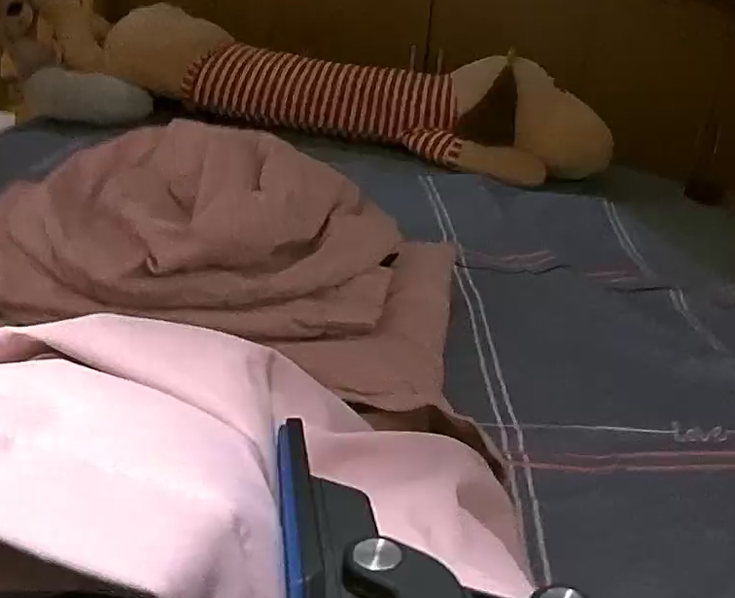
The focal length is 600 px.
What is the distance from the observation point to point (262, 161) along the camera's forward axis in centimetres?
52.4

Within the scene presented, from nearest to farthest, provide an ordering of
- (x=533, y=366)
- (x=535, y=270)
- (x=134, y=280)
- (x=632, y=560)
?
(x=632, y=560)
(x=134, y=280)
(x=533, y=366)
(x=535, y=270)

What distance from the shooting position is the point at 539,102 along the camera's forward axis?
3.507ft

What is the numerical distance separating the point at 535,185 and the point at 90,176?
815mm

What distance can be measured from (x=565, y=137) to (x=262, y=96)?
1.926 ft

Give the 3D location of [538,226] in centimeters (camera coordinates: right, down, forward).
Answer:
(25.3, -10.5, 86.1)

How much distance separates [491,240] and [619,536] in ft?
1.58

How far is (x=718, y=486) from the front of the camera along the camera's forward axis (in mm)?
426

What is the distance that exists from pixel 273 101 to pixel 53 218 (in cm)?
75.0

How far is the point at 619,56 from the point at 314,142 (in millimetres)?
819

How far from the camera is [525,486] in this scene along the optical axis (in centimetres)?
40.9

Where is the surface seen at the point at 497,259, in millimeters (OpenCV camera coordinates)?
(164, -49, 747)

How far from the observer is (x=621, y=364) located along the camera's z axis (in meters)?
0.57

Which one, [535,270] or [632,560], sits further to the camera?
[535,270]

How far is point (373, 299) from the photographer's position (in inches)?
19.11

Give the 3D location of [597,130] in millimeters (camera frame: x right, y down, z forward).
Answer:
(463, -324, 1100)

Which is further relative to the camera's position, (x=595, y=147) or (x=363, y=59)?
(x=363, y=59)

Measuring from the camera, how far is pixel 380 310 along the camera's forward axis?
48.3cm

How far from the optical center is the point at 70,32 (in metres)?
1.08

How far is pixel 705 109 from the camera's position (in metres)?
1.34

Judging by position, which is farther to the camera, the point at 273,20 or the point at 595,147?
the point at 273,20

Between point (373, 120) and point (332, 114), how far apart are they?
81 mm

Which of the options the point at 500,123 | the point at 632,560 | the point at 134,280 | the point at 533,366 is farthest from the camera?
the point at 500,123
